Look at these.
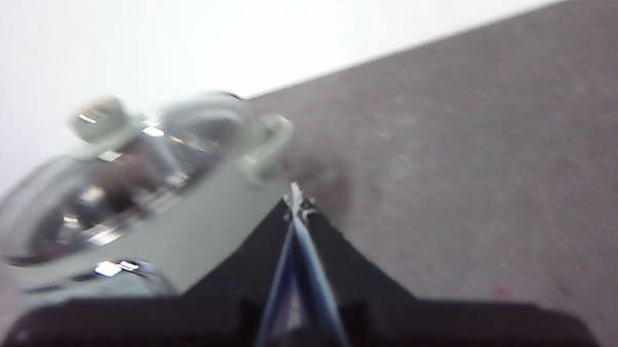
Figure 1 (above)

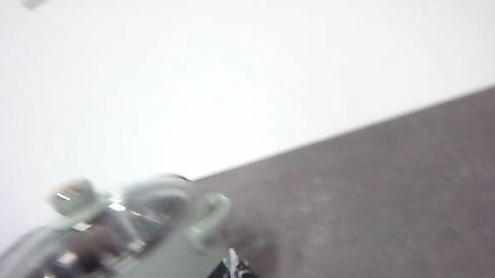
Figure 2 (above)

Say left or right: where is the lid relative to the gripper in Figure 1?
left

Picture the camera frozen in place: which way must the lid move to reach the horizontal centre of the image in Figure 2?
right

